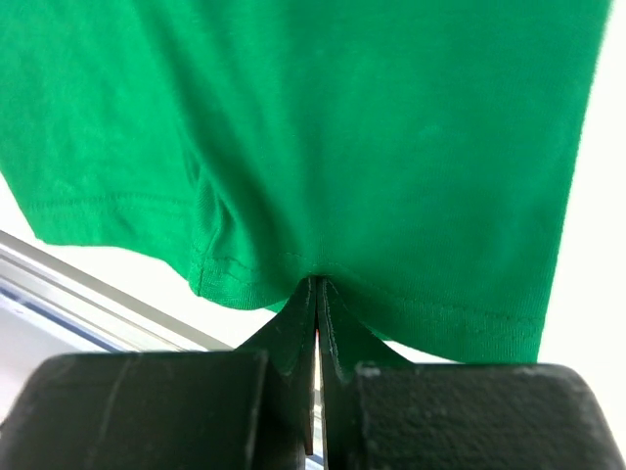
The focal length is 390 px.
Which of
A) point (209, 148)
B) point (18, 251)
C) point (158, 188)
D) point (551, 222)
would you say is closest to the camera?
point (551, 222)

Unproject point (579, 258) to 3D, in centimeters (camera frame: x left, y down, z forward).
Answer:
(-7.5, 0.5, 11.0)

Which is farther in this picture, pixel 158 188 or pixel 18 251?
pixel 18 251

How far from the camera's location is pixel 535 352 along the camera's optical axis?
127 mm

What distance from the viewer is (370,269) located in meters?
0.13

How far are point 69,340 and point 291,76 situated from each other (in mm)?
301

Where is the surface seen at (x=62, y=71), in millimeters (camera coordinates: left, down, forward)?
(97, -64, 143)

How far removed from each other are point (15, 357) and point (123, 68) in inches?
15.61

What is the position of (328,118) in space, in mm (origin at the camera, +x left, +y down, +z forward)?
(-2, -36, 113)

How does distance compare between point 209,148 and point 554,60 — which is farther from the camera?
point 209,148

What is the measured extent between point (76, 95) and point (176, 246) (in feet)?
0.23

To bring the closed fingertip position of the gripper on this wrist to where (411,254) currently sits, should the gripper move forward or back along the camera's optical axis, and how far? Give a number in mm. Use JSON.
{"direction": "back", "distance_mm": 23}

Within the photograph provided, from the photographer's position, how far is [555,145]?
96 millimetres

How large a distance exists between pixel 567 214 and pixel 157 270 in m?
0.18

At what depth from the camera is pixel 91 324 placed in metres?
0.27

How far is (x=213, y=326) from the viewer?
20.4 cm

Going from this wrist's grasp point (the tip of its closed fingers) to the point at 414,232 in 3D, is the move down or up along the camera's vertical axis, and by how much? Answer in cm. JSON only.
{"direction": "up", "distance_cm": 2.1}

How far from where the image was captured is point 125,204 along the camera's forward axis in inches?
6.65

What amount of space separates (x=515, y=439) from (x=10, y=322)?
1.392 ft

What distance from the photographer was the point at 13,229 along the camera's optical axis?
23.1cm

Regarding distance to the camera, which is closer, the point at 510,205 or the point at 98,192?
the point at 510,205

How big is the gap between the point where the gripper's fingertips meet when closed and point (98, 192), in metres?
0.11

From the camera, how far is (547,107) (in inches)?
3.63

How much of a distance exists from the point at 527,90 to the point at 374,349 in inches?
2.79

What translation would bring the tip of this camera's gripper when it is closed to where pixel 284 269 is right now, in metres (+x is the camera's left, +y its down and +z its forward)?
(0.013, -0.007, 0.001)

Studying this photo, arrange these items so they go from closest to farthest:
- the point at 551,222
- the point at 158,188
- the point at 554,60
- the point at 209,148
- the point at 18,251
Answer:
the point at 554,60, the point at 551,222, the point at 209,148, the point at 158,188, the point at 18,251

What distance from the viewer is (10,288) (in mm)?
290
